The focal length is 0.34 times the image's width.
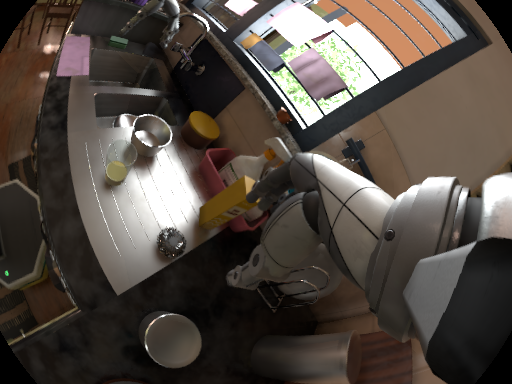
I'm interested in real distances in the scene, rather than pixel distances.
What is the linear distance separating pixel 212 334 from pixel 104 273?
0.28 metres

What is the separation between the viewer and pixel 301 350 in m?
0.29

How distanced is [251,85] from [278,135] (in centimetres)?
20.2

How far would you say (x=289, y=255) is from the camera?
8.9cm

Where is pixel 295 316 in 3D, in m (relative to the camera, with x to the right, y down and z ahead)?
(0.155, 0.490, 0.558)

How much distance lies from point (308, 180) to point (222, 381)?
0.51 m

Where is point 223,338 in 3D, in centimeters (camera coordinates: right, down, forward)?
(-8.2, 37.0, 32.9)

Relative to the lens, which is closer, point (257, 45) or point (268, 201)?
point (268, 201)

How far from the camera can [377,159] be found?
413 mm

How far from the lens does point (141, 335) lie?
19.3cm

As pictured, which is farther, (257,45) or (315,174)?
(257,45)

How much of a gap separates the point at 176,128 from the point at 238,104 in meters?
0.24

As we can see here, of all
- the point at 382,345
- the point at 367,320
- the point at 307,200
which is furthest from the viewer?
the point at 367,320

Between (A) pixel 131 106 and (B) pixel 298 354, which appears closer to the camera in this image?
(B) pixel 298 354

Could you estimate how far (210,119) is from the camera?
59.7cm

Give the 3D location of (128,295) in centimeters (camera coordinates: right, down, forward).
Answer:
(-24.9, 20.2, 23.6)

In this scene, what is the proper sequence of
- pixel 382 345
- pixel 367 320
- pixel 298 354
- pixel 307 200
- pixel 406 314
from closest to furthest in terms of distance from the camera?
pixel 406 314 < pixel 307 200 < pixel 298 354 < pixel 382 345 < pixel 367 320

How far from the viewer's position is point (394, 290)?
0.03 meters

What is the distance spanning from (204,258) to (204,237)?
0.06 meters

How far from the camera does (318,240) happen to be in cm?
8.4

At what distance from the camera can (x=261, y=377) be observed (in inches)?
12.30

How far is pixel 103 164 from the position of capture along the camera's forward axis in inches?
11.89

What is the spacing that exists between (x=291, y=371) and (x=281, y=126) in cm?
68.4
